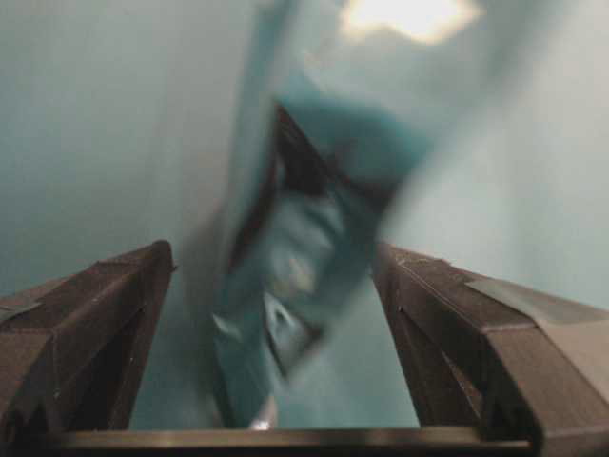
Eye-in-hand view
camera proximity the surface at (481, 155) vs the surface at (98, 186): the surface at (98, 186)
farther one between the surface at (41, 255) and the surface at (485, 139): the surface at (485, 139)
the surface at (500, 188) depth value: 8.5 inches
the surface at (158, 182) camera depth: 7.3 inches
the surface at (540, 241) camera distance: 8.3 inches
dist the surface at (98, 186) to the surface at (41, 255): 1.0 inches
